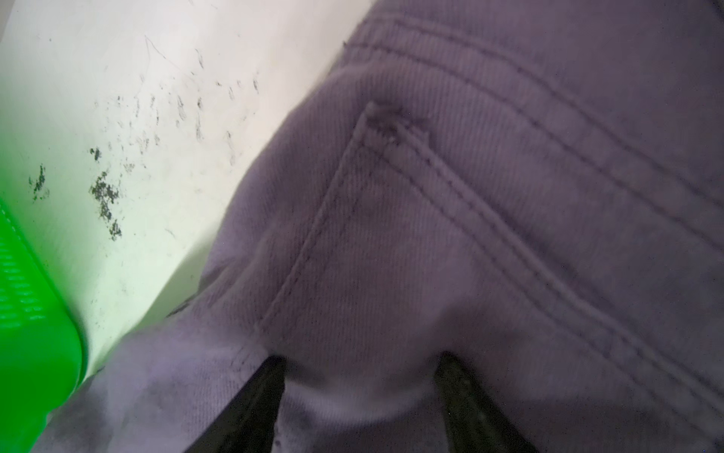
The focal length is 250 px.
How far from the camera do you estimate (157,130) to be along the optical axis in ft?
0.518

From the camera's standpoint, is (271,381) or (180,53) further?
(180,53)

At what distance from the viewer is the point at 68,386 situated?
16.9cm

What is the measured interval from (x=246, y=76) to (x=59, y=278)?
212mm

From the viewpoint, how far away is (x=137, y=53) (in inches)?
6.50

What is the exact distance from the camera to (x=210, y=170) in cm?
14.3

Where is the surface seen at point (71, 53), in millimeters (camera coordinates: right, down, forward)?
(-217, -120, 191)

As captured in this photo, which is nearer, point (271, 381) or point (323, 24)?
point (271, 381)

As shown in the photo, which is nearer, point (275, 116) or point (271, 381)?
point (271, 381)

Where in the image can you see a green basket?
(31, 314)

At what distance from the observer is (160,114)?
0.515ft

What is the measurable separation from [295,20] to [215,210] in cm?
10.1

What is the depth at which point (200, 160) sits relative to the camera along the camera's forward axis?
0.146m

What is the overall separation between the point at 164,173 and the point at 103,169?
6.4 centimetres

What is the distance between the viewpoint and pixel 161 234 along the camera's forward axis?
156 mm

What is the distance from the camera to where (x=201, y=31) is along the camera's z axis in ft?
0.478

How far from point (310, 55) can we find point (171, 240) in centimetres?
12.8

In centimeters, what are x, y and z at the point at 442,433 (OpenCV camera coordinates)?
(3.1, 7.2, 9.4)
